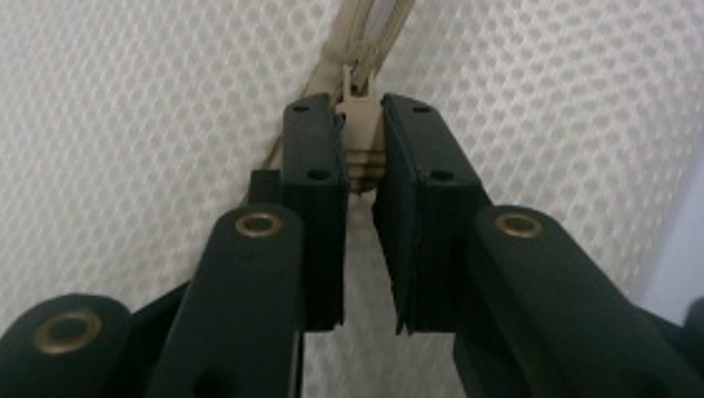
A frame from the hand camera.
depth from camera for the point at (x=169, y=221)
12.8 cm.
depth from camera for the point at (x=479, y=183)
8.0 cm.
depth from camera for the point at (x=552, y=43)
12.8 cm.
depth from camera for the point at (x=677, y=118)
12.2 cm.
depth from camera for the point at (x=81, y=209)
13.2 cm.
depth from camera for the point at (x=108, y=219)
13.0 cm.
